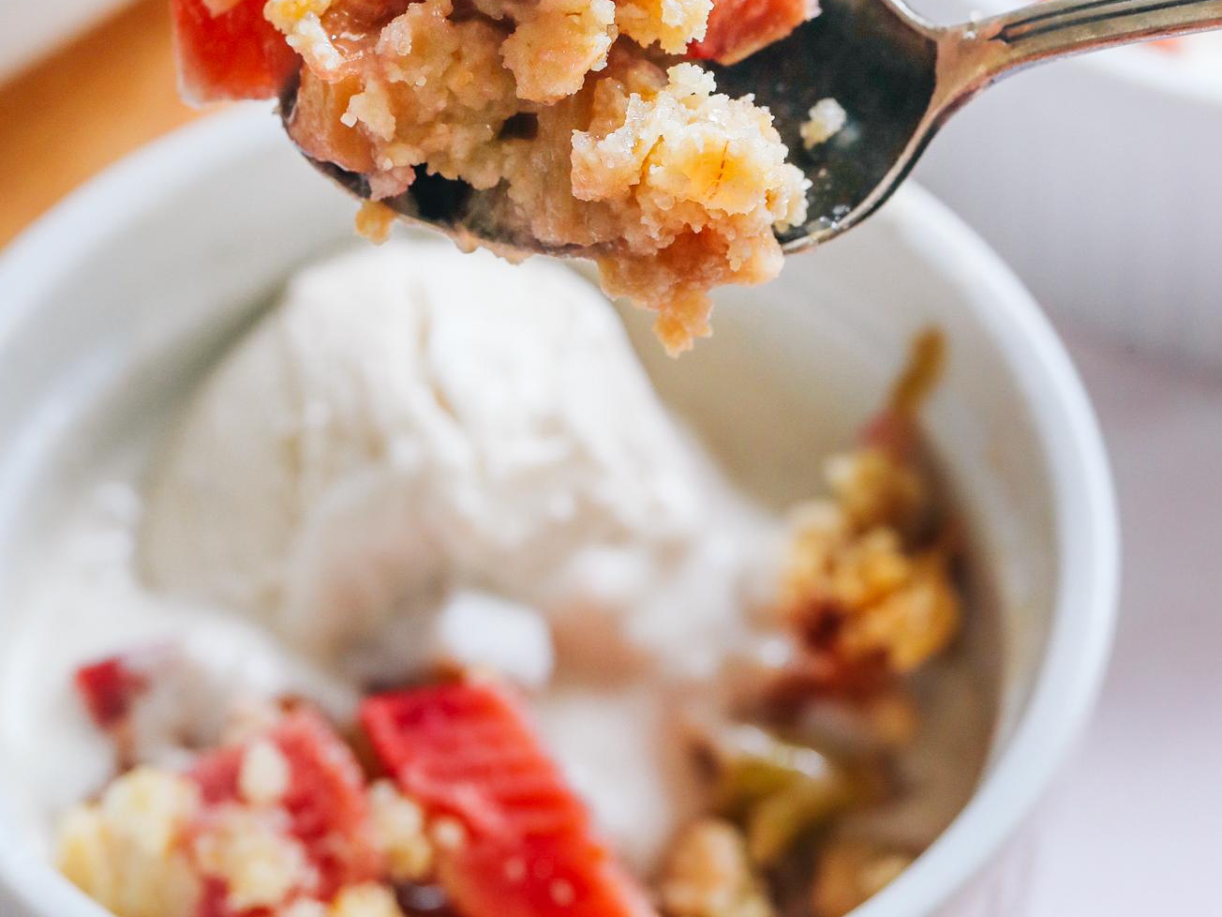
the depth at the scoop of vanilla ice cream (inches)? Roughly is fine.
12 inches.
